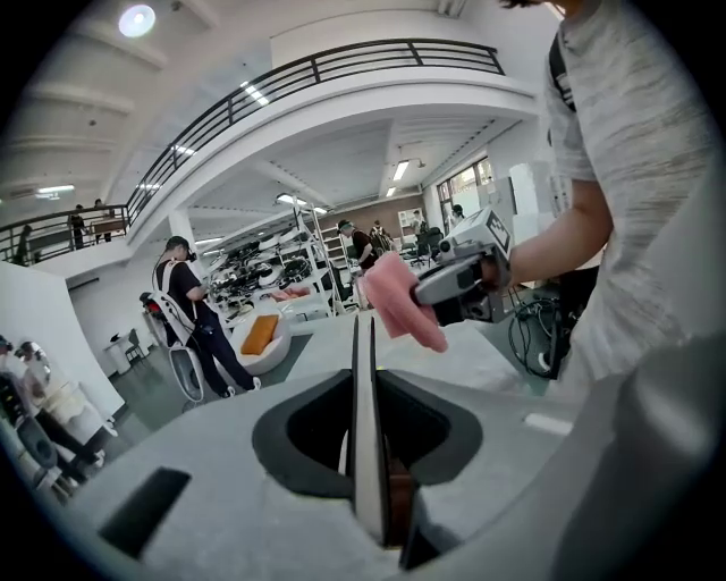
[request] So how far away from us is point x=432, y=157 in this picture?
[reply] About 140.1 inches.
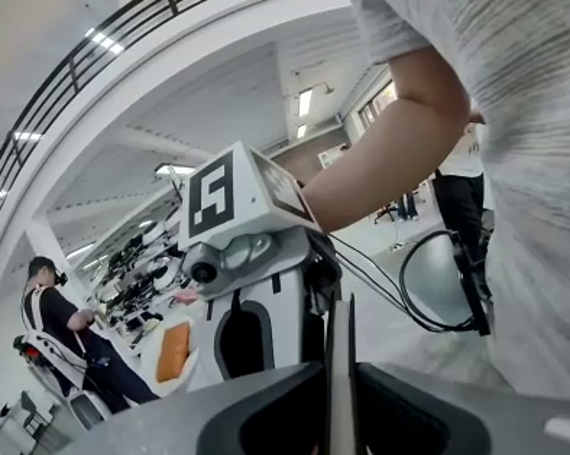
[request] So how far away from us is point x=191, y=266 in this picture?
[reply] About 5.7 inches.
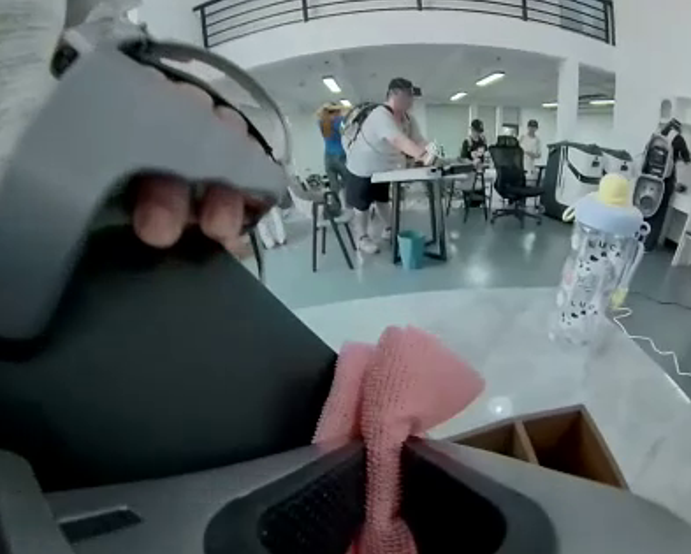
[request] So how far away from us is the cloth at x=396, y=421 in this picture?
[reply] About 3.5 inches.
